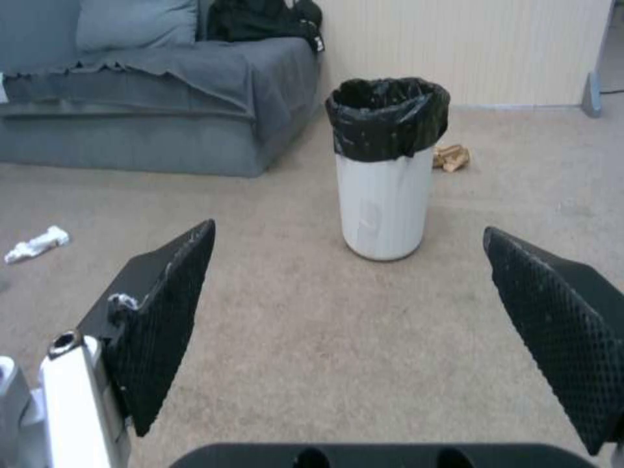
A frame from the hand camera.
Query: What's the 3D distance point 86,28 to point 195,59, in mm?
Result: 931 mm
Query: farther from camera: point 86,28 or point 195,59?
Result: point 86,28
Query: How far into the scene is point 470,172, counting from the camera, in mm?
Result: 1008 mm
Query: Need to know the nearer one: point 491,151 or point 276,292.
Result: point 276,292
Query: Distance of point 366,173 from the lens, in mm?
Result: 636 mm
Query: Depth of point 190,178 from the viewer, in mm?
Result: 1151 mm
